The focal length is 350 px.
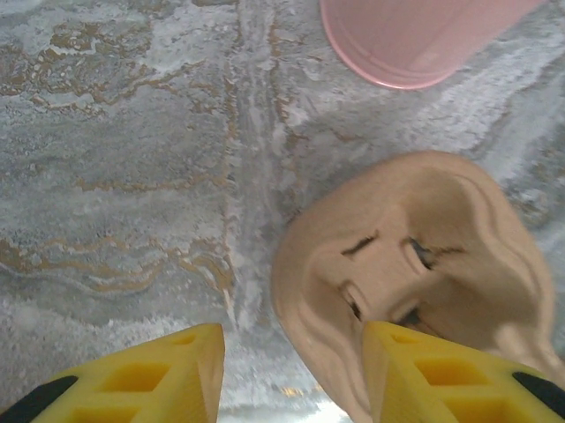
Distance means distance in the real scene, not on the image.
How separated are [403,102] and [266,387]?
173 millimetres

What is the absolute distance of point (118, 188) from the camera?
0.176m

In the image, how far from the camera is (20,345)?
16.9 cm

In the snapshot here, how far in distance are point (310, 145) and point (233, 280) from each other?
83 mm

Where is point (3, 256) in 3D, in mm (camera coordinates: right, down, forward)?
(-140, 22, 169)

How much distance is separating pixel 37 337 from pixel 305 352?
13.4 cm

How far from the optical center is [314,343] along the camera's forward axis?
14.5 centimetres

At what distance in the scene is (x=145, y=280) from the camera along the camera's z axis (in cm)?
17.6

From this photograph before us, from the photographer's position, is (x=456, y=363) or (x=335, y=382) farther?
(x=335, y=382)

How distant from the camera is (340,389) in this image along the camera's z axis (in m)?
0.140

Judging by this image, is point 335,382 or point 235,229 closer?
point 335,382

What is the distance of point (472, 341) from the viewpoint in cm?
15.6

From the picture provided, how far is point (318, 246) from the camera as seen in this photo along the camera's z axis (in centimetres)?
14.9

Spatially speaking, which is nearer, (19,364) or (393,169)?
(393,169)

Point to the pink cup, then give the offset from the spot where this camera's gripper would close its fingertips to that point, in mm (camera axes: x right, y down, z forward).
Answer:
(415, 40), offset (56, -112, 60)

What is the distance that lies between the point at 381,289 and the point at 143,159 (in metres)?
0.141

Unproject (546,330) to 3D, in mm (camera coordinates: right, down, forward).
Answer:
(115, 52, 152)

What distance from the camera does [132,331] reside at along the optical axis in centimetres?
17.5
